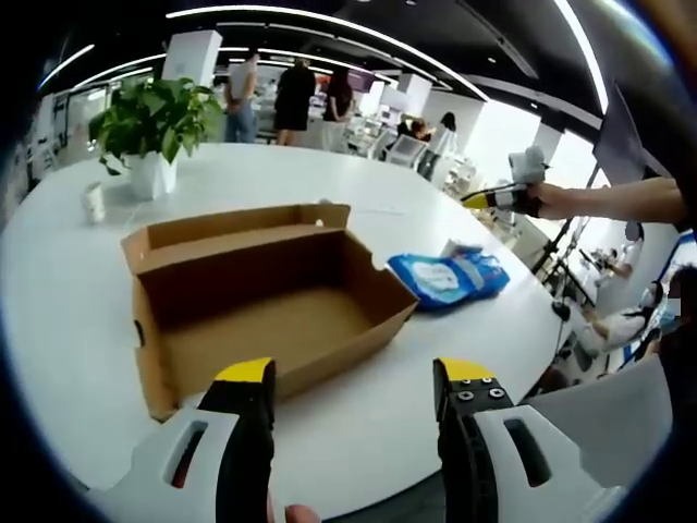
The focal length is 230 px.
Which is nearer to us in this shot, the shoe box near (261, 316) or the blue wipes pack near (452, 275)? That would be the shoe box.
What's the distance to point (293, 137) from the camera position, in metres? Somewhere near 2.511m.
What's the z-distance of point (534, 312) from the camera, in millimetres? 481mm.
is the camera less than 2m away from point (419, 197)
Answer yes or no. Yes.
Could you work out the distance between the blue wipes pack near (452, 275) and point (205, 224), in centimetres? Roughly 46.4cm in a straight line.
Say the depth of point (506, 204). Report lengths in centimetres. It's 34.2cm away.
